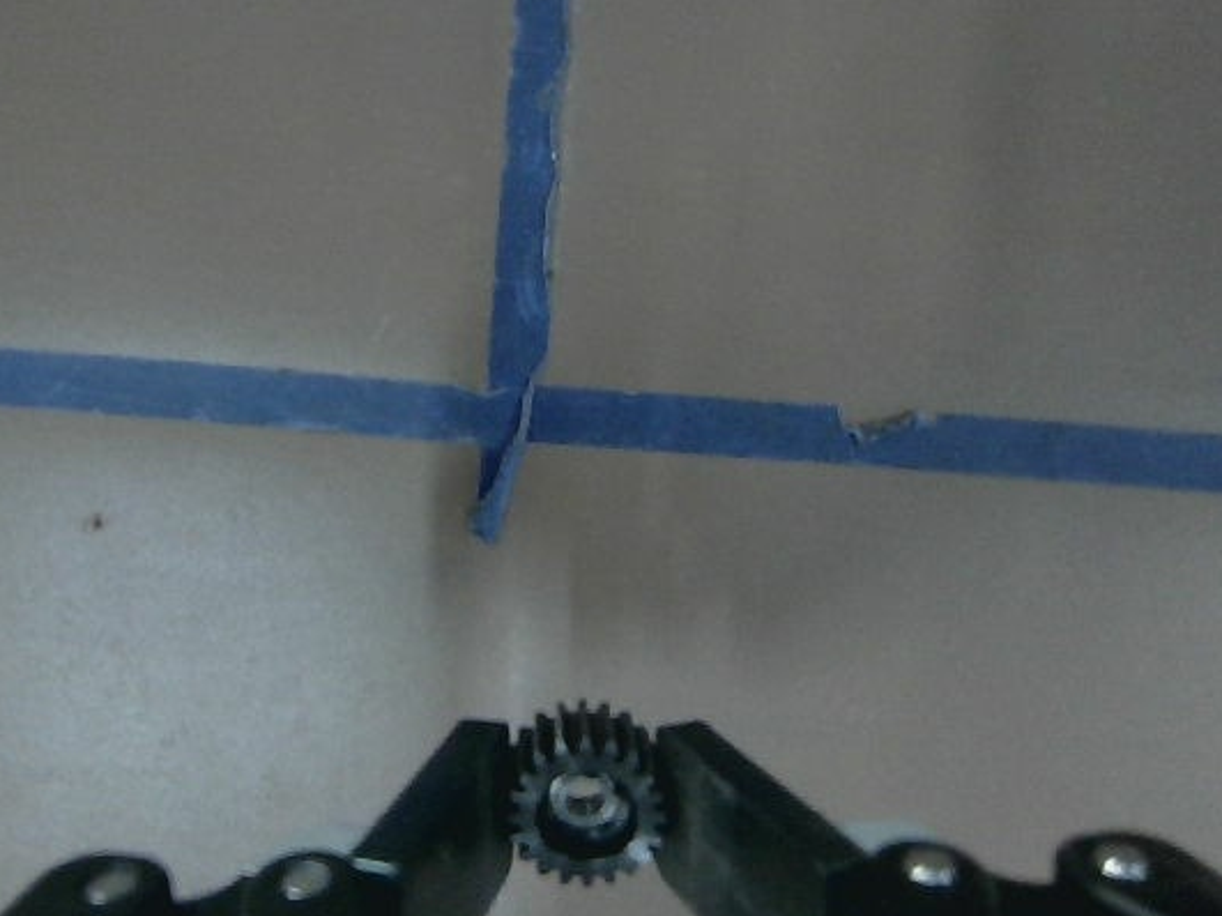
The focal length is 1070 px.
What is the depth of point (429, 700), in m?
0.19
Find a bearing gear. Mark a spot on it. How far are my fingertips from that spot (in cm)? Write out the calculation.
Where the fingertips would meet: at (578, 769), depth ≈ 16.0 cm
Bearing gear: at (590, 804), depth ≈ 13.7 cm
Ahead = object depth - fingertip depth = 13.7 - 16.0 = -2.3 cm
Right of the fingertips ≈ 0.0 cm
Down from the fingertips ≈ -0.4 cm
Straight-line distance = sqrt(ahead^2 + right^2 + down^2) = sqrt((-2.3)^2 + 0.0^2 + (-0.4)^2) = 2.3 cm
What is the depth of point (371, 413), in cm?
18.3
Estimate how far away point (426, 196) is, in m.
0.18
